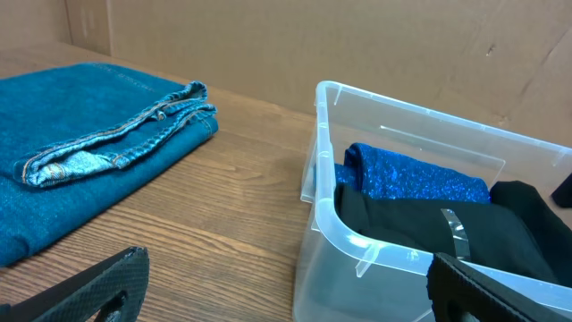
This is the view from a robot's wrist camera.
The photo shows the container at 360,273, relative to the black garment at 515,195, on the left.
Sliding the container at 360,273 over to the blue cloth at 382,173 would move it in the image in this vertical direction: up.
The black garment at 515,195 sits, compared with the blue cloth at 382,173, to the right in the photo.
